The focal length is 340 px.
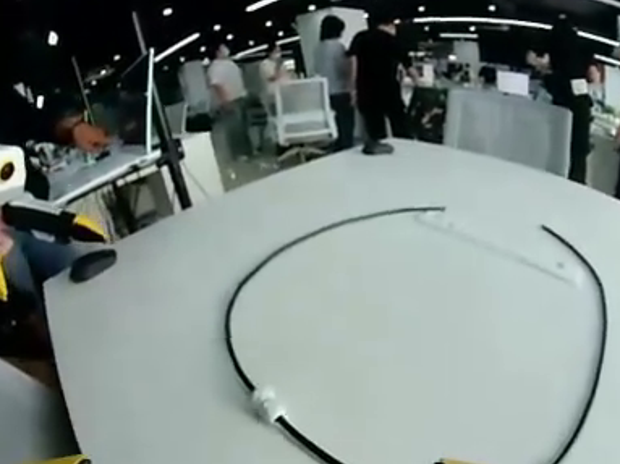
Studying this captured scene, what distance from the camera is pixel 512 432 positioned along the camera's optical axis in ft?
0.697

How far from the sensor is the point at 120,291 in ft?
1.505

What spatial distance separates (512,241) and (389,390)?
366 mm

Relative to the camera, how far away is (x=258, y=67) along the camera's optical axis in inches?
156.11

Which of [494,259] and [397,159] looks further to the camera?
[397,159]

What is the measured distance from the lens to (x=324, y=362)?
308 millimetres

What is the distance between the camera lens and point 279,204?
0.704 metres

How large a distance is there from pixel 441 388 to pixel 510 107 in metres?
1.041

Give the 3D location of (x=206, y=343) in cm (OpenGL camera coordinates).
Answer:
(-11.1, -12.0, -34.3)

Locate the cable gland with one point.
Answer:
[266,408]

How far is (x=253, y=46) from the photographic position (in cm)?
466.1

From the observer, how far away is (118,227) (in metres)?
1.768

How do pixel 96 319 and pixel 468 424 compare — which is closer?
pixel 468 424

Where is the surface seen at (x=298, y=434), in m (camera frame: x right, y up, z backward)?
(-0.004, -0.155, -0.233)

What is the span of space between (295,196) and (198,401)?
52.3 centimetres

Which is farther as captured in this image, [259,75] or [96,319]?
[259,75]

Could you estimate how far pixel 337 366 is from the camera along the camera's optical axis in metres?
0.304

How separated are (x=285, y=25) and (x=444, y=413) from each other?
5.751 meters
